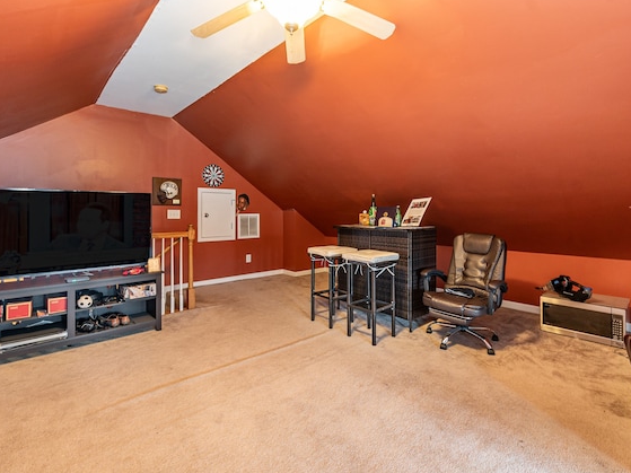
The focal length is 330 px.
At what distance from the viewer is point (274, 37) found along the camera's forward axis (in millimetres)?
2595

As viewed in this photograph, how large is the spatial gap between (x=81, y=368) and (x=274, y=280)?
11.2ft

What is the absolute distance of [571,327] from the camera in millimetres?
3221

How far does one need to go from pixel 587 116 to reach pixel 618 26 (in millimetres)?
603

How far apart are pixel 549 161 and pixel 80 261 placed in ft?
13.6

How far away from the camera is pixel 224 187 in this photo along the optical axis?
549 centimetres

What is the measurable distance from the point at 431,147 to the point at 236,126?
2.47 m

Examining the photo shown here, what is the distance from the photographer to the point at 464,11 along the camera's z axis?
1.89m

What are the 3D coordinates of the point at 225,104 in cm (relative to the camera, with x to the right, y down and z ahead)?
(-106, -155, 389)

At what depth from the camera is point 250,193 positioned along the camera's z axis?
582cm

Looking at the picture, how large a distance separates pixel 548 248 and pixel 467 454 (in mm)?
2933

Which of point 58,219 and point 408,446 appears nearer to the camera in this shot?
point 408,446

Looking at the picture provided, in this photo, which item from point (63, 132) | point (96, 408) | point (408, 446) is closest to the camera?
point (408, 446)

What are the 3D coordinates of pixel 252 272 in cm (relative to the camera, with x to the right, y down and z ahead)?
(-114, 65, 598)

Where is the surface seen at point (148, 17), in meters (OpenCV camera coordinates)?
(-1.14, -1.49, 2.26)

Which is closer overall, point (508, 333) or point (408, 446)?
point (408, 446)

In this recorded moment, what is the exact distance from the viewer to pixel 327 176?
4.32 meters

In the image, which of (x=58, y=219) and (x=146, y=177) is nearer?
(x=58, y=219)

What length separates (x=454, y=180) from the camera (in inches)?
129

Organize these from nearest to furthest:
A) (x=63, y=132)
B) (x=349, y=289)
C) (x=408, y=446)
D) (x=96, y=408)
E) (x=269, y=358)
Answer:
(x=408, y=446)
(x=96, y=408)
(x=269, y=358)
(x=349, y=289)
(x=63, y=132)

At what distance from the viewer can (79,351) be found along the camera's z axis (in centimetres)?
288

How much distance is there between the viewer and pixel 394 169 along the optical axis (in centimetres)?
356

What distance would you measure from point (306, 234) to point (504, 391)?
14.7 ft
